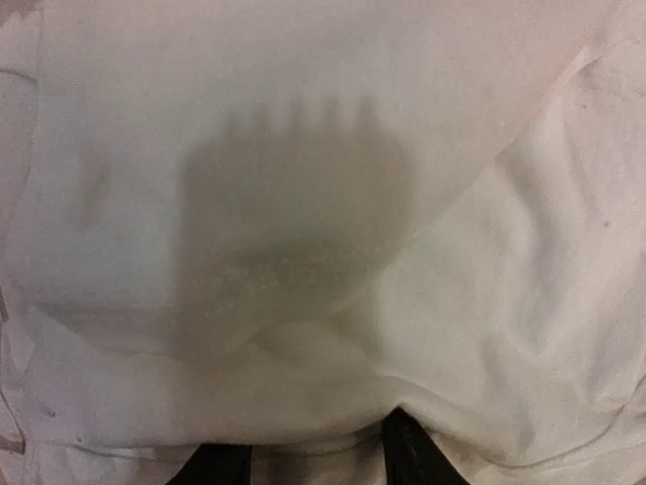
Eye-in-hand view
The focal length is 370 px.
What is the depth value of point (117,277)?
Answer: Roughly 8.9 cm
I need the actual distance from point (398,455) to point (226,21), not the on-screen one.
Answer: Roughly 11.1 cm
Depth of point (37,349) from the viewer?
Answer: Roughly 9.2 cm
